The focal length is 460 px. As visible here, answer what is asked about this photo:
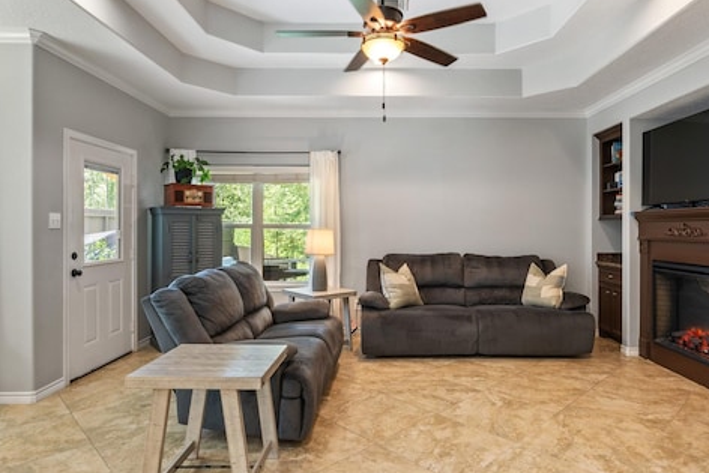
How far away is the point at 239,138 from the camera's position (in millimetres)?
5366

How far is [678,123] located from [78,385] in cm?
530

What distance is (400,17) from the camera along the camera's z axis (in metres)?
2.47

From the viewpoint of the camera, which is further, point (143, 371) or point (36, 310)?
point (36, 310)

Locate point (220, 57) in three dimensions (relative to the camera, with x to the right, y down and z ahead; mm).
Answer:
(-1234, -1658, 4361)

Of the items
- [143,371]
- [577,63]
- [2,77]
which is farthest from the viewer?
[577,63]

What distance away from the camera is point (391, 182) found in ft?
17.4

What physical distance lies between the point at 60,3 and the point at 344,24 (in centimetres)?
212

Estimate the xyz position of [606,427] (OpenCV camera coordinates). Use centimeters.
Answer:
(155, 117, 271)

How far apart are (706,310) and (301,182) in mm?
4131

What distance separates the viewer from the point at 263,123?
5349 mm

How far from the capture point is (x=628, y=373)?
3696 millimetres

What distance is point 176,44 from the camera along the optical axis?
13.4 feet

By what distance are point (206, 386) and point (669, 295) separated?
157 inches

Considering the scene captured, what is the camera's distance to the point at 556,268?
4.82 meters

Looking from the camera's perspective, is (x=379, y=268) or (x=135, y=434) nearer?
(x=135, y=434)

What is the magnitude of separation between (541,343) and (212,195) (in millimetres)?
3640

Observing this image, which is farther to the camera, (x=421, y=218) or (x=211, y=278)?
(x=421, y=218)

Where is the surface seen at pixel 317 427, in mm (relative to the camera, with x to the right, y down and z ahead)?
(-218, 1166, 2809)

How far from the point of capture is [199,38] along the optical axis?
12.8ft

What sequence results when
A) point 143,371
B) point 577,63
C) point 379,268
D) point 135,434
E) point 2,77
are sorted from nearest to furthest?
point 143,371 → point 135,434 → point 2,77 → point 577,63 → point 379,268

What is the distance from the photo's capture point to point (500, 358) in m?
4.23

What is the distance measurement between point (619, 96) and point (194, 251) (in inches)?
178
